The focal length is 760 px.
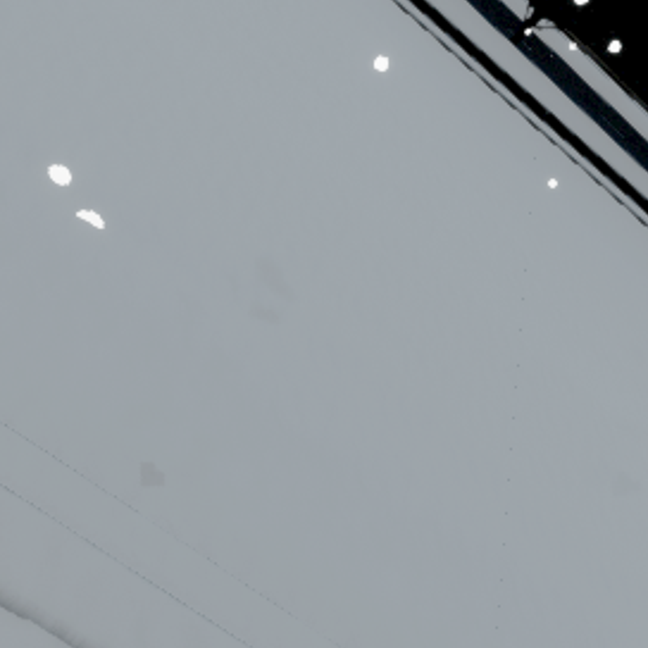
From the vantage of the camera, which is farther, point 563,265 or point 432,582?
point 563,265

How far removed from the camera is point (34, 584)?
2.74 meters

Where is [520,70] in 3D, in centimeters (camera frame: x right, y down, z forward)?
(349, -445, 1320)

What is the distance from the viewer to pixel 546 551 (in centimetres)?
512

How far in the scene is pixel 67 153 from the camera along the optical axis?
488 cm

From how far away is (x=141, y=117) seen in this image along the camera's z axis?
5621mm

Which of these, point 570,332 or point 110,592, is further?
point 570,332

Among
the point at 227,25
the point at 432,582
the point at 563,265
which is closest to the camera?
the point at 432,582

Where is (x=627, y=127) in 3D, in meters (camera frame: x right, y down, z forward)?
(6.64, -4.26, 16.15)

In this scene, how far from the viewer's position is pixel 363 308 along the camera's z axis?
5737mm

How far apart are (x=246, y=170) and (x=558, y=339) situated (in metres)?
3.58

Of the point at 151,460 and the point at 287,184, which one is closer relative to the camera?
the point at 151,460

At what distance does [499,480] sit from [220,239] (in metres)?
2.57

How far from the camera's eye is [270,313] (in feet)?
16.4

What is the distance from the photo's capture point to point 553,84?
14.2 m

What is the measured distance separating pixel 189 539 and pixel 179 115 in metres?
3.55

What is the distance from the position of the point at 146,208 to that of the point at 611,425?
4622mm

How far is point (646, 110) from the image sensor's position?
66.1 ft

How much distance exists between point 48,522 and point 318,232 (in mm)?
3603

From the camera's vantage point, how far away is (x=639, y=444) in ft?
23.3

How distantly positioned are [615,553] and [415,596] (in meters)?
2.26

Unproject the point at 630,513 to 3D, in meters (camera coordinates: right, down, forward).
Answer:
(2.55, 1.57, 6.13)

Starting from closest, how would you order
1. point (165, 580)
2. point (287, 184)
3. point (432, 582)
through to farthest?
point (165, 580), point (432, 582), point (287, 184)
